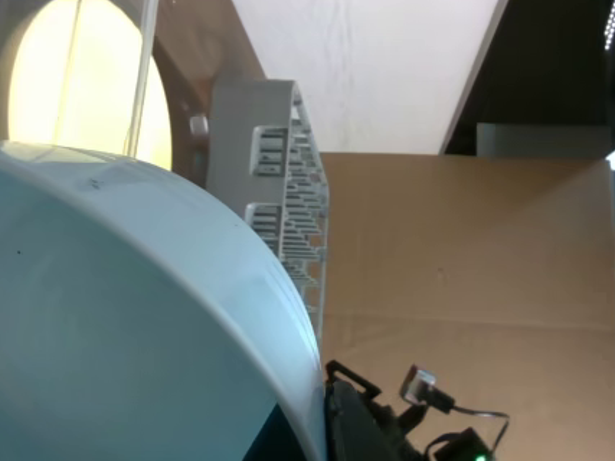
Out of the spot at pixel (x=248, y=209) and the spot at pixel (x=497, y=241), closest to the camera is the spot at pixel (x=248, y=209).
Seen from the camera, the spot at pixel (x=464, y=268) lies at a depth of 112.4 centimeters.
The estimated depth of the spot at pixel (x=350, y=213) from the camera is 116.4 centimeters.
